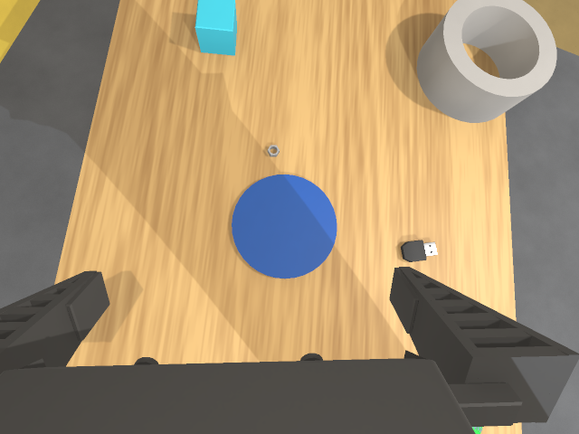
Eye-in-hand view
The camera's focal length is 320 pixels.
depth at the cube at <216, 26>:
11 inches
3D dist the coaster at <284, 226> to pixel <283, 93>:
5 inches
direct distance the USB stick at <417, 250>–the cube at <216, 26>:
11 inches
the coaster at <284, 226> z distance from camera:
11 inches
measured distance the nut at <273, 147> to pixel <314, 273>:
5 inches
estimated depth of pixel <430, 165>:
12 inches
